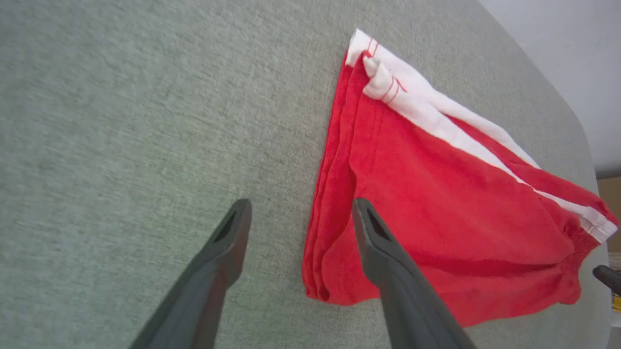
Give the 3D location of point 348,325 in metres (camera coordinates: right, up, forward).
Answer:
(0.023, -0.094, 0.161)

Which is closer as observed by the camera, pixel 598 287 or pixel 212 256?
pixel 212 256

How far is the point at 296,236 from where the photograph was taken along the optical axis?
0.146 m

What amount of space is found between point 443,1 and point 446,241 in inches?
9.36

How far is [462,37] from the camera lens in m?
0.251

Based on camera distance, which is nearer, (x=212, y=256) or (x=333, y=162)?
(x=212, y=256)

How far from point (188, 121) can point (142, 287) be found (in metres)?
0.079

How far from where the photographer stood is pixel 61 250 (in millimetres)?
105

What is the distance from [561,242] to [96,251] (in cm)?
36.0

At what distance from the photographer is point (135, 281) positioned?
116mm

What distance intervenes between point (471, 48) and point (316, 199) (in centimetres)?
24.0

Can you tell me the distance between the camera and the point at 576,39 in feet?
1.584

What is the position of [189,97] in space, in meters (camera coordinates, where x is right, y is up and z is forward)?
(-0.058, 0.037, 0.124)

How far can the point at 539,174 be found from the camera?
0.803 feet

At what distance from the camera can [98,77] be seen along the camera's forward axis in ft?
0.359

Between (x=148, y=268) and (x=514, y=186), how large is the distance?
27.6cm

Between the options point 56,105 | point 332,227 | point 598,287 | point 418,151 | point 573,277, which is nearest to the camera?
point 56,105

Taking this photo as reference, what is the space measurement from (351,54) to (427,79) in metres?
0.078

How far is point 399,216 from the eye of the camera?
168 mm

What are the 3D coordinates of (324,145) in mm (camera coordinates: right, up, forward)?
(9, 17, 154)

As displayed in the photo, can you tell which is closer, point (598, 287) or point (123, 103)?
point (123, 103)

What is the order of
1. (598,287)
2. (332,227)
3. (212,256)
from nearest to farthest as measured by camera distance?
(212,256)
(332,227)
(598,287)

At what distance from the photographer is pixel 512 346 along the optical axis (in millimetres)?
245
